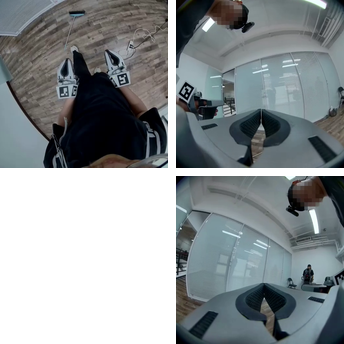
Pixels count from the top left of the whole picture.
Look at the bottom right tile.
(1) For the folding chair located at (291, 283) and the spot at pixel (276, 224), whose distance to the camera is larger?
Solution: The folding chair located at (291, 283)
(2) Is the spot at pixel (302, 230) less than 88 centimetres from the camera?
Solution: No
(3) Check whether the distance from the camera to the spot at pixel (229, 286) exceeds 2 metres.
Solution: No
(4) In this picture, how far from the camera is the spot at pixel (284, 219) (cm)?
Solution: 174.0 centimetres
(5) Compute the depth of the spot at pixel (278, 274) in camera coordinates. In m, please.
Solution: 2.037 metres
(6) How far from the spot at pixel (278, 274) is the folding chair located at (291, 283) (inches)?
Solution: 60.7 inches
